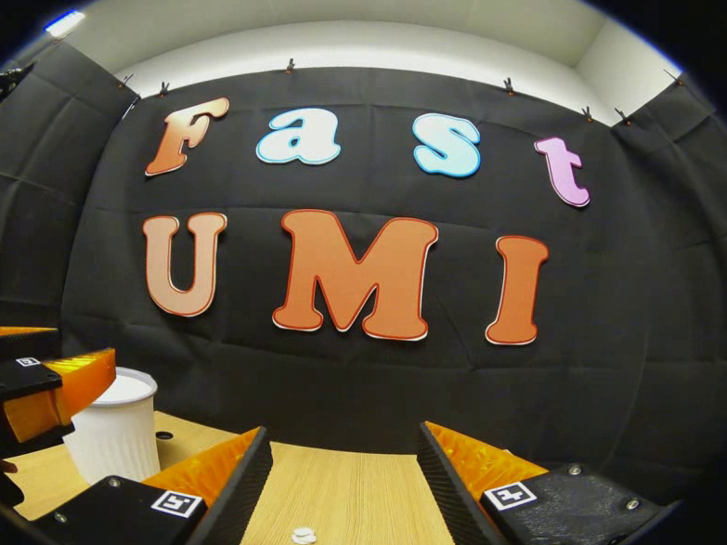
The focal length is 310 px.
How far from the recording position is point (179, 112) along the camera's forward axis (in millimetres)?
776

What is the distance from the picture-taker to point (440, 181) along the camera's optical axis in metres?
0.682

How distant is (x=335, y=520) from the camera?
0.330 m

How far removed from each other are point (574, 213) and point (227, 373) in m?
1.028

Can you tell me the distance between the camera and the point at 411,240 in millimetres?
649

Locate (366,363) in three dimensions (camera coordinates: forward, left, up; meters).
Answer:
(0.610, -0.009, -0.221)

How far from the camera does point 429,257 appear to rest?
64.7 cm

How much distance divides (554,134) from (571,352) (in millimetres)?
747

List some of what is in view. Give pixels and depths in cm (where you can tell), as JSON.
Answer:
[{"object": "white scrap", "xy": [303, 537]}, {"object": "table", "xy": [369, 510], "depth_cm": 36.9}, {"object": "bin", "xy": [113, 435], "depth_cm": 25.1}]

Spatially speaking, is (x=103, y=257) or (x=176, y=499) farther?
(x=103, y=257)

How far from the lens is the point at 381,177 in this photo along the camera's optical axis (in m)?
0.686

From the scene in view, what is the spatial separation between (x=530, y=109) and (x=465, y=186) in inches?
19.93

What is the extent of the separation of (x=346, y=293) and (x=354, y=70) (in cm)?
83.2

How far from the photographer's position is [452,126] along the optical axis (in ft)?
2.346

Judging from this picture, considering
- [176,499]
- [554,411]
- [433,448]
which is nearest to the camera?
[176,499]

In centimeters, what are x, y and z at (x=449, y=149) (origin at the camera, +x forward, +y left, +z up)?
(70.0, -23.2, 36.9)

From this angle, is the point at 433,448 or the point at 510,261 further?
the point at 510,261

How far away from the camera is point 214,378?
0.613 meters
